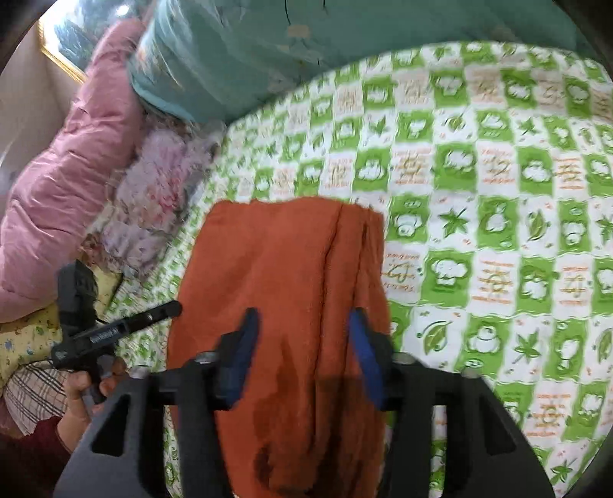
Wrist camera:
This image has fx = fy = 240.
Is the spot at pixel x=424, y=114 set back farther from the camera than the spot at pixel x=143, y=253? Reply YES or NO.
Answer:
NO
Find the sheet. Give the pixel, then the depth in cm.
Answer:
x=498, y=192, 13.9 cm
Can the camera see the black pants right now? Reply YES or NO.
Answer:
NO
